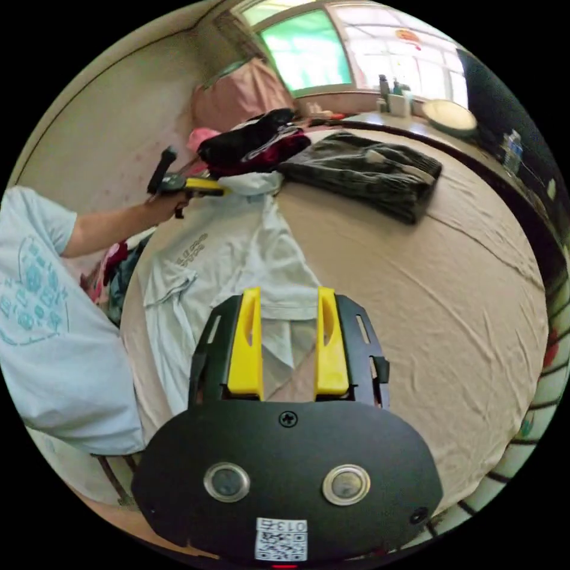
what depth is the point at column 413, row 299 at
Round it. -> 0.19 m
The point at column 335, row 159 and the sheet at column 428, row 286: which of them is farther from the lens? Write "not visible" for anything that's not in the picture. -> The point at column 335, row 159
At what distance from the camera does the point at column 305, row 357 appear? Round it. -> 0.20 m
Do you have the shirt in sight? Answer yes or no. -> Yes
